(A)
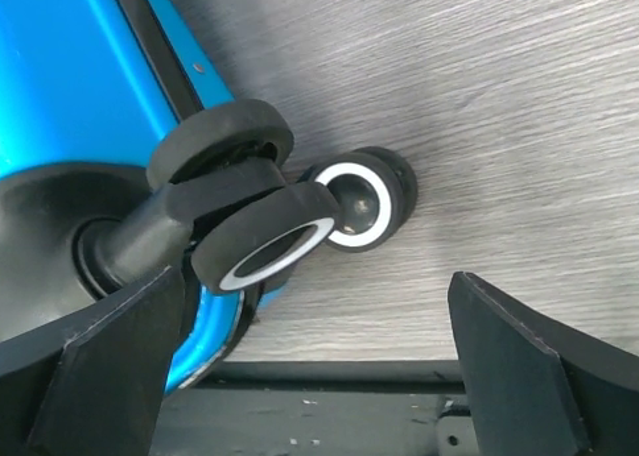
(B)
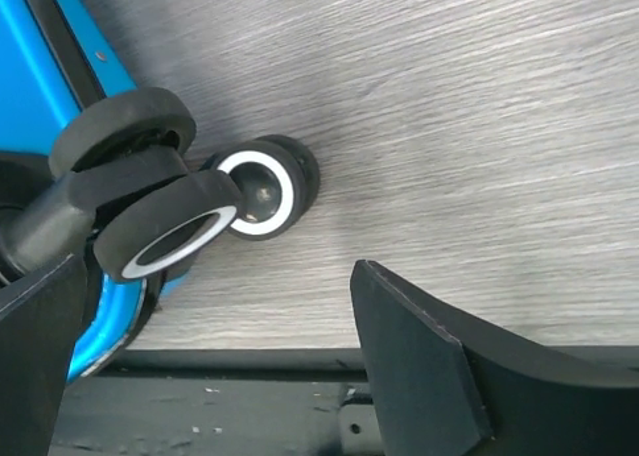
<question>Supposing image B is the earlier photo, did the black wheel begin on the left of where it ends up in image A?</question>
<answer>yes</answer>
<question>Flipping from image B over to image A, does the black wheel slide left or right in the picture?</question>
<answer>right</answer>
